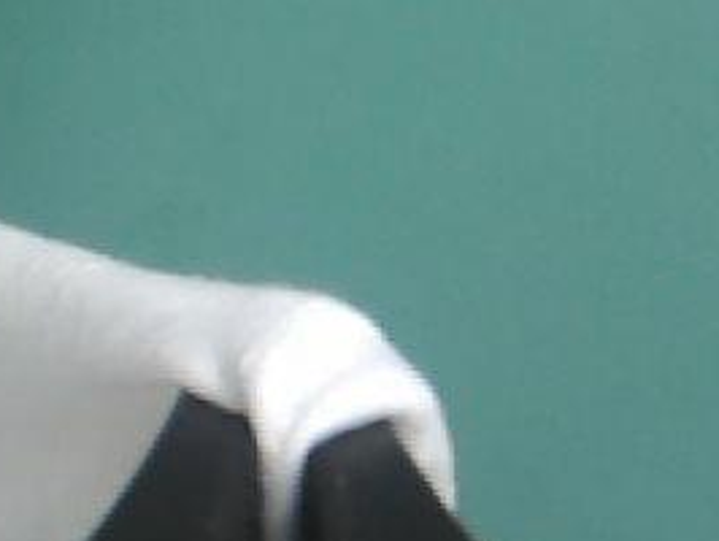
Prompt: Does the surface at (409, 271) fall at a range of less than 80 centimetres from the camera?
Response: Yep.

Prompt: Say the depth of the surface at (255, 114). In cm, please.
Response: 37.9 centimetres.

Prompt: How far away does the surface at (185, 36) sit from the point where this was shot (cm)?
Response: 38.2 centimetres.

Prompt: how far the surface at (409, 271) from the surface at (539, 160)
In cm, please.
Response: 5.3 centimetres.

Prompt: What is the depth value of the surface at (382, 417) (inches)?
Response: 4.4 inches.

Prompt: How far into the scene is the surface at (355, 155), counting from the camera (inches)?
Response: 15.0 inches.

